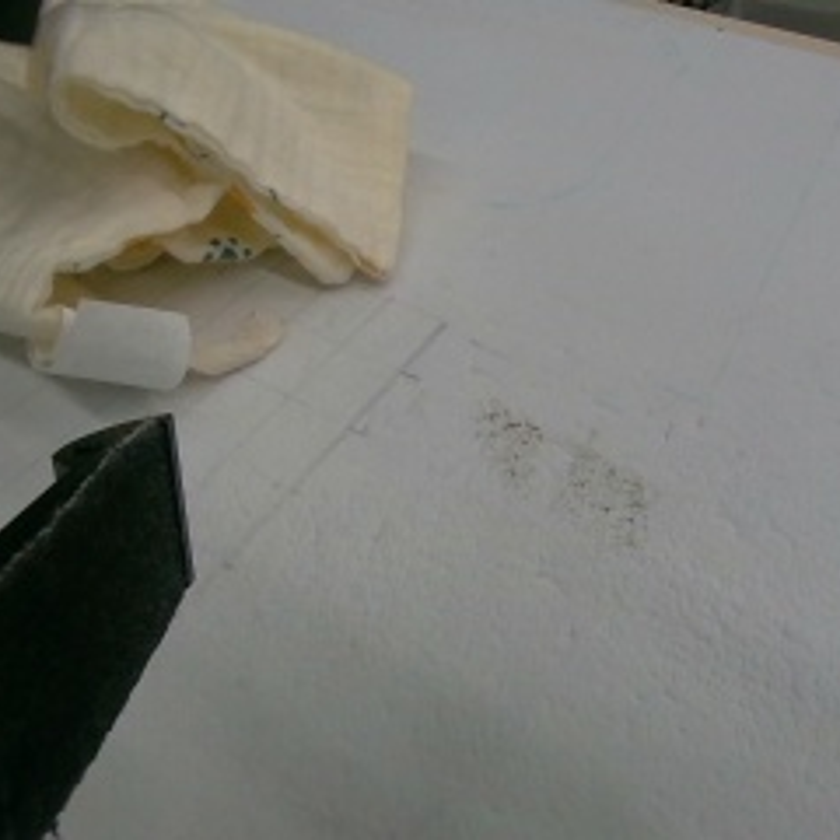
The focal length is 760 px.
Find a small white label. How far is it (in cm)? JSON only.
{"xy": [113, 344], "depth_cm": 18.3}
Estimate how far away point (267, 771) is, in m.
0.140
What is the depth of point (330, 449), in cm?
19.1
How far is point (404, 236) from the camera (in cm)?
25.2
